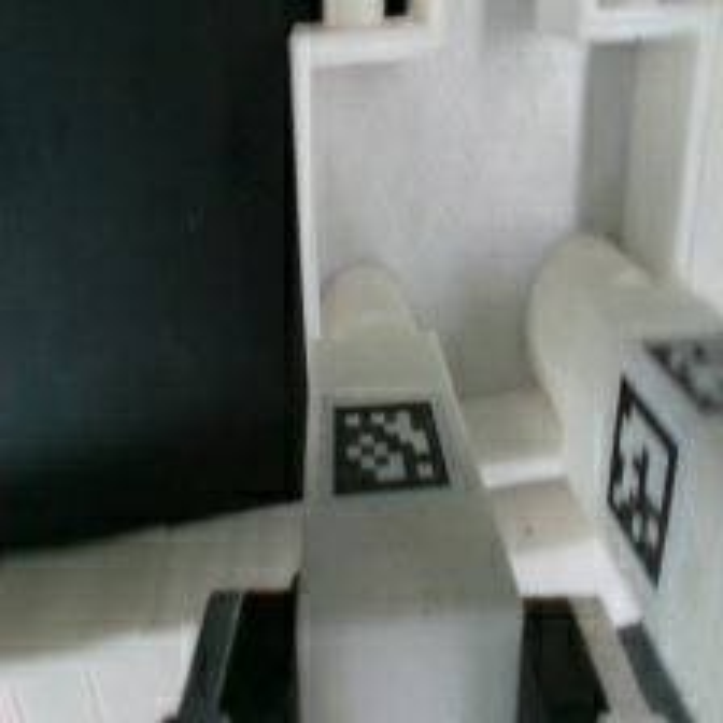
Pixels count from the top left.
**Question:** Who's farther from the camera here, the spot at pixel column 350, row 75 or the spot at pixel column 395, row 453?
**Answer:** I'd go with the spot at pixel column 350, row 75.

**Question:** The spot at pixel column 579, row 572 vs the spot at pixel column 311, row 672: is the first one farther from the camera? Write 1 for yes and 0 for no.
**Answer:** 1

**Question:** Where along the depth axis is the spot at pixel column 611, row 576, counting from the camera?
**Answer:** I'd say 15.1 cm.

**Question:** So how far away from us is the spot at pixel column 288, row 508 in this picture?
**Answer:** I'd say 16.2 cm.

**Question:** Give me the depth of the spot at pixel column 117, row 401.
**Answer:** Roughly 15.5 cm from the viewpoint.

